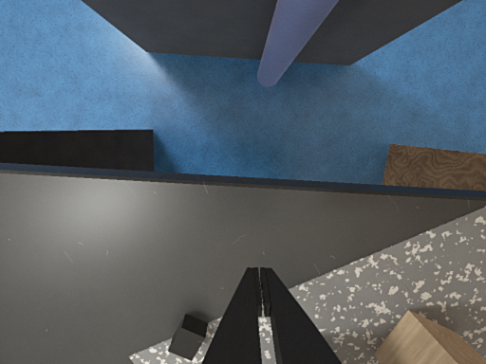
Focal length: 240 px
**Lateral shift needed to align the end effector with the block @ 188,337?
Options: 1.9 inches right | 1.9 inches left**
1.9 inches left

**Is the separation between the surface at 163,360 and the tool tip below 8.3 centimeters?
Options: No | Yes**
No

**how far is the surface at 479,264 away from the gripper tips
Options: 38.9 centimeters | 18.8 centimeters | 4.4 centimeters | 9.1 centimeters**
18.8 centimeters

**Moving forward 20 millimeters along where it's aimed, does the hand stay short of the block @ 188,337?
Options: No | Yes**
Yes

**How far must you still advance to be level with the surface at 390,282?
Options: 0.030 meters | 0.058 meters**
0.058 meters

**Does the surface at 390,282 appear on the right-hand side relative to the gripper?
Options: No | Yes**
Yes

